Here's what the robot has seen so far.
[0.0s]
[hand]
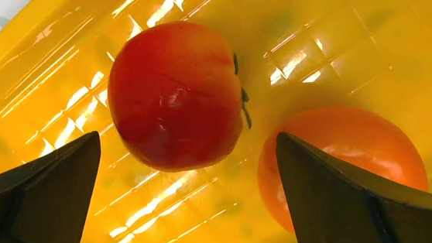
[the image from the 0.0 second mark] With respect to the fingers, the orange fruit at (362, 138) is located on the right.
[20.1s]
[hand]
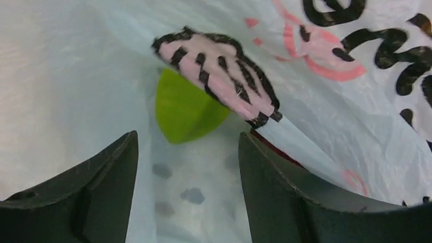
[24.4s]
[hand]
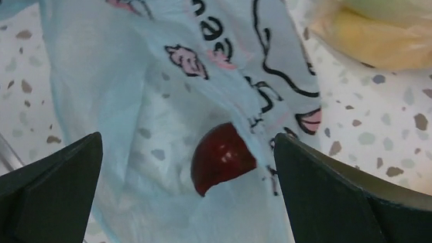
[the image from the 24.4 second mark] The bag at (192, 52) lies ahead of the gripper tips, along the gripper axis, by 4.4 in.
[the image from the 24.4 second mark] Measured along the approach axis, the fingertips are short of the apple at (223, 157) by 2.9 in.
